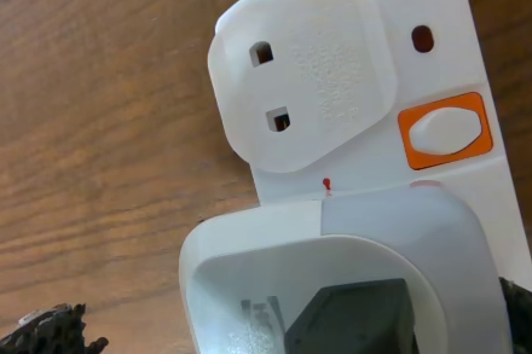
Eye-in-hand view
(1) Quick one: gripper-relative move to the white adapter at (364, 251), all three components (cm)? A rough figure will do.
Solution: right by 2 centimeters, then up by 3 centimeters, then back by 1 centimeter
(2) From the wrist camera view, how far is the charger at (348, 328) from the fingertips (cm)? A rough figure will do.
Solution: 5 centimeters
